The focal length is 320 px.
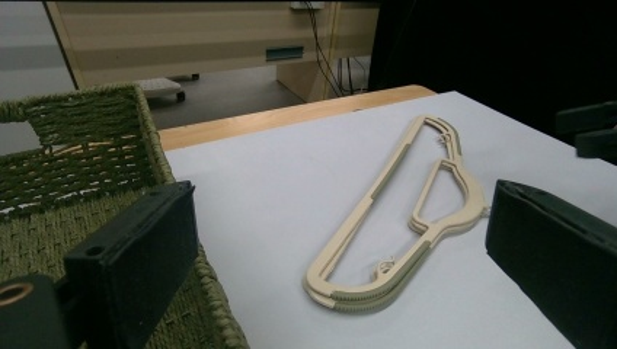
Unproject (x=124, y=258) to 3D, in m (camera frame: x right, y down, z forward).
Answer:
(-0.035, 0.016, 0.060)

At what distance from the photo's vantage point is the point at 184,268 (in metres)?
0.084

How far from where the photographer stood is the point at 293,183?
1.298ft

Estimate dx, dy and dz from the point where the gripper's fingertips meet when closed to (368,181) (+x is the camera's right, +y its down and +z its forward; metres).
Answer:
(0.069, 0.001, 0.302)

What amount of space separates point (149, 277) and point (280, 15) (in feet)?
5.252

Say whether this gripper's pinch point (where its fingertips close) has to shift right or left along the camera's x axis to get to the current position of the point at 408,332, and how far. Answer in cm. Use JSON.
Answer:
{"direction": "right", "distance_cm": 7.1}

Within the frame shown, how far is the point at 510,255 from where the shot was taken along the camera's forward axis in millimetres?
85

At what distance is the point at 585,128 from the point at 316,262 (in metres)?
0.323

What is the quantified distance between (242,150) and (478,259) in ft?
1.044

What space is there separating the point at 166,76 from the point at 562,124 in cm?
142.1

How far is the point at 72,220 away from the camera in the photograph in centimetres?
30.8

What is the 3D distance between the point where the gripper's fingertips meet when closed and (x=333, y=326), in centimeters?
18.2

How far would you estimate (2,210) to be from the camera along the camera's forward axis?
300mm

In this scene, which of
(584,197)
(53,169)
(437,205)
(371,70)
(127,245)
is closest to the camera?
(127,245)

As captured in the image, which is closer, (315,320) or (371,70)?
(315,320)

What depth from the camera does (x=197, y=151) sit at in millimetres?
432

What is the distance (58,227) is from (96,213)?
3.2 centimetres

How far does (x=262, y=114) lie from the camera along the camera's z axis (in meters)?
0.579

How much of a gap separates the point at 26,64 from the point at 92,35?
0.231 meters

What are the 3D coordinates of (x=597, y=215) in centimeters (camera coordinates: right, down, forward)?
(36.7, 5.3, 39.9)

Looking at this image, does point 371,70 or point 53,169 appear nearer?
point 53,169

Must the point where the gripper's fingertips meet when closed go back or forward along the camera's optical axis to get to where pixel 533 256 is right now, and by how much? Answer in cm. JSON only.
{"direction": "back", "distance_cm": 3.7}

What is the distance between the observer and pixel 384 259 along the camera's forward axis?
313 millimetres

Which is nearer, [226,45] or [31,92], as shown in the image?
[31,92]

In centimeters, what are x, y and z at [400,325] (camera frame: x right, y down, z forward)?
(7.6, 12.5, 26.1)

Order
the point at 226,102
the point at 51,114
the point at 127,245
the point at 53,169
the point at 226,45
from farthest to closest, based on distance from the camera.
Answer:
the point at 226,102, the point at 226,45, the point at 53,169, the point at 51,114, the point at 127,245

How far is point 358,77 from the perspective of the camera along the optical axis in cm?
210.6
